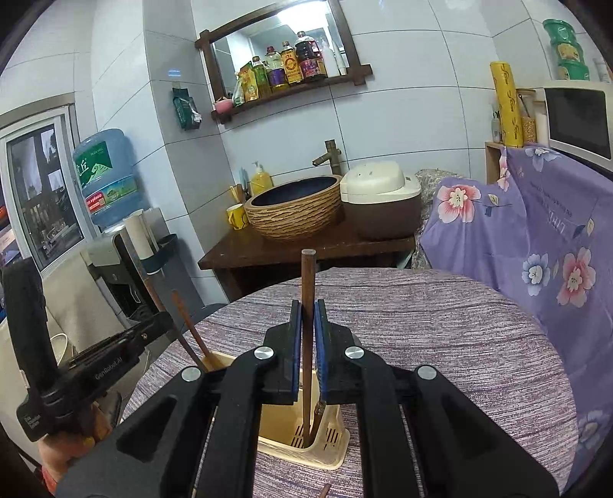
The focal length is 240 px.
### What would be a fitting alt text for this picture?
A gripper holds a brown stick above a cream basket on a round table, with a washbasin and mirror behind.

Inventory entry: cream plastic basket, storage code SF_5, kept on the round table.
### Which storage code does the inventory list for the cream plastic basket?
SF_5

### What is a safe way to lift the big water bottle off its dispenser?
Hold it upright with both hands

### Say how much deeper the spot at pixel (164, 341) sits than the holder seen at (326, 448). Measure in cm. Roughly is fine.
Around 71 cm deeper.

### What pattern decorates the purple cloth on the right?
Large flowers

